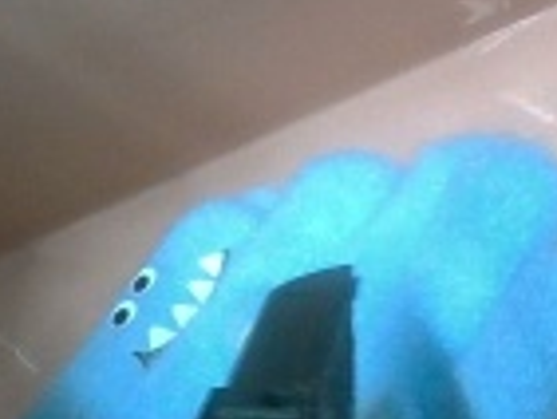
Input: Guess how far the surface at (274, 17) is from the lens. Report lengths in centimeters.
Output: around 21.1 cm
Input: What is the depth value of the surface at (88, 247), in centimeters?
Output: around 23.4 cm
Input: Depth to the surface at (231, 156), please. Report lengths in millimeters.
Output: around 237 mm
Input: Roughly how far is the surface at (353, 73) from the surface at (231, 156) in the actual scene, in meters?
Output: around 0.039 m
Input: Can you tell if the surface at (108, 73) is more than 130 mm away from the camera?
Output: yes
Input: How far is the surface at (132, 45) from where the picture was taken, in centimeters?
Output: around 20.4 cm
